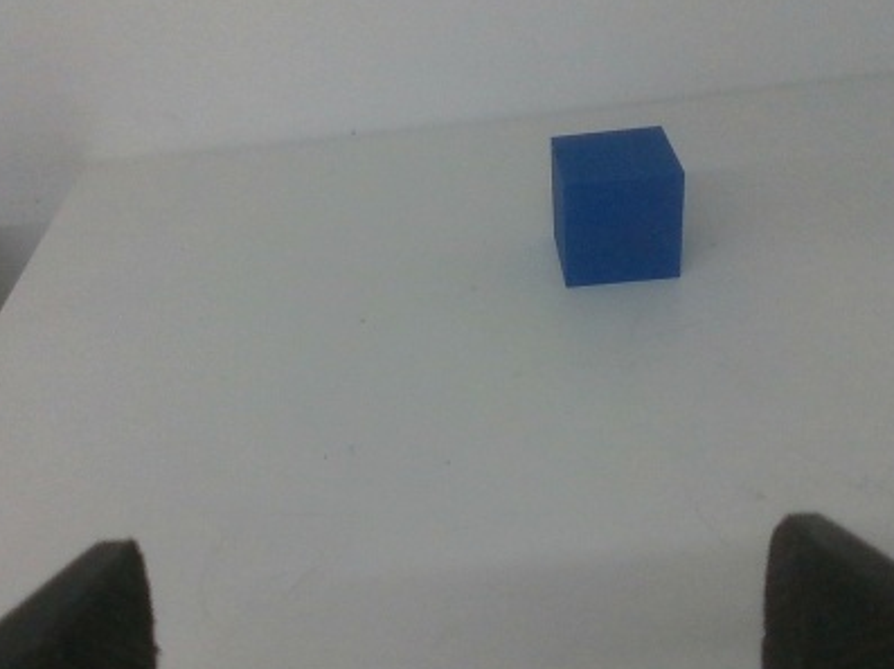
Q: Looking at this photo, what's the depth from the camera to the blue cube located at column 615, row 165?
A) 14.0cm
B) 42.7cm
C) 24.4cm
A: B
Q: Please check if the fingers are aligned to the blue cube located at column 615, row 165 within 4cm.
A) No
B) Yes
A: A
